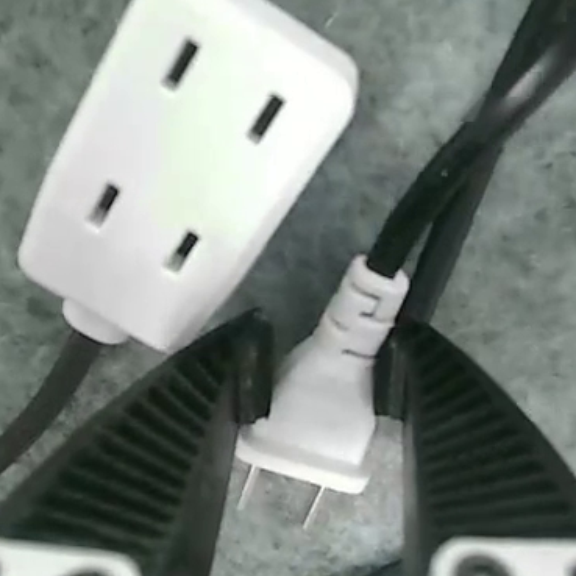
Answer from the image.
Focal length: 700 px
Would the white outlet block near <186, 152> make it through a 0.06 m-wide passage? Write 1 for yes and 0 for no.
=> 1
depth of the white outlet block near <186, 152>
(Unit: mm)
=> Somewhere near 88 mm.
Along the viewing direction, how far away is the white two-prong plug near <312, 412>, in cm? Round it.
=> Somewhere near 11 cm.
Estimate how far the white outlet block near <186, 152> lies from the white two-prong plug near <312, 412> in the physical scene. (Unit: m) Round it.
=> Estimated: 0.05 m.
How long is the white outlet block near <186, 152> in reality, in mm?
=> 49 mm or so.
